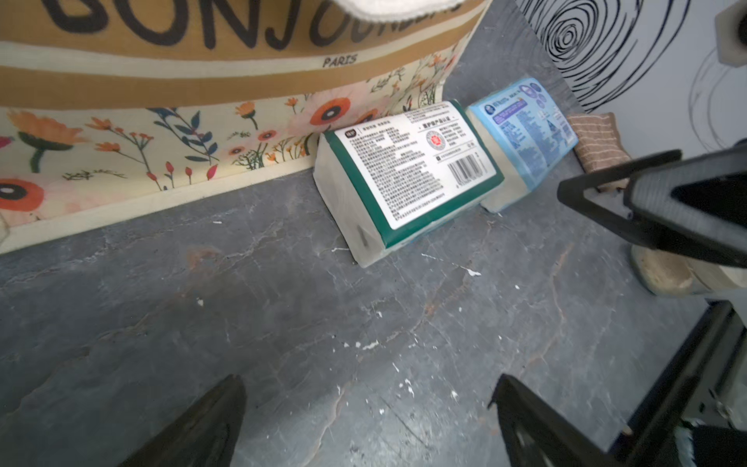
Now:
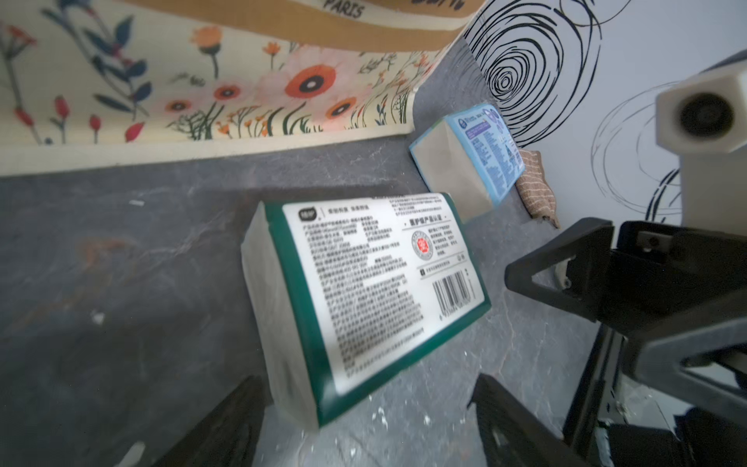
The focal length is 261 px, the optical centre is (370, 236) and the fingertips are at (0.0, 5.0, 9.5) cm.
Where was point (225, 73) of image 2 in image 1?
[262, 125]
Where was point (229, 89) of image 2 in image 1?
[268, 133]
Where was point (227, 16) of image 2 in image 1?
[255, 94]
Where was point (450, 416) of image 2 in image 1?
[478, 395]
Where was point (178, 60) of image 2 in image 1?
[230, 126]
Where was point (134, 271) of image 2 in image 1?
[219, 270]
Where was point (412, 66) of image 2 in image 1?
[427, 67]
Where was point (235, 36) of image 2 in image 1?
[263, 103]
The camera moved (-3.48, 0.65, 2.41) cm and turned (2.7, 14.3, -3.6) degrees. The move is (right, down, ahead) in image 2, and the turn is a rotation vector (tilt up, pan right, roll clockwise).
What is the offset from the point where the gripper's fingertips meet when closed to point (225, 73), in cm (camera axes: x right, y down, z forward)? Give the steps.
In image 1: (262, 125)
Lens distortion: small
Corrected for the turn = (262, 125) rotated by (-2.7, -14.3, 3.6) degrees = (187, 115)
Shift in y = 115 − 73 = 42 px
Pixels from centre = 115 − 236 = -121 px
Depth = (focal length × move down − pixels from centre × move ahead) / shift = (261 × 0.65 − (-121) × 2.41) / 42 = (169.65 − (-291.61)) / 42 = 461.26 / 42 = 11.0 cm
Right of the camera ≈ -6.1 cm
Down from the camera ≈ -6.4 cm
Offset = (right, down, depth) − fingertips = (-6.1, -6.4, 11.0) − (0.0, 5.0, 9.5) = (-6.1, -11.4, 1.5) cm
Between the fingers? no
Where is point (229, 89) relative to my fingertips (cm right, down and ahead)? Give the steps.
In image 1: (268, 133)
Lens distortion: small
Corrected for the turn = (268, 133) rotated by (-2.7, -14.3, 3.6) degrees = (194, 125)
Shift in y = 125 − 89 = 36 px
Pixels from centre = 125 − 236 = -111 px
Depth = (focal length × move down − pixels from centre × move ahead) / shift = (261 × 0.65 − (-111) × 2.41) / 36 = (169.65 − (-267.51)) / 36 = 437.16 / 36 = 12.1 cm
Right of the camera ≈ -6.5 cm
Down from the camera ≈ -6.3 cm
Offset = (right, down, depth) − fingertips = (-6.5, -6.3, 12.1) − (0.0, 5.0, 9.5) = (-6.5, -11.3, 2.6) cm
Between the fingers? no
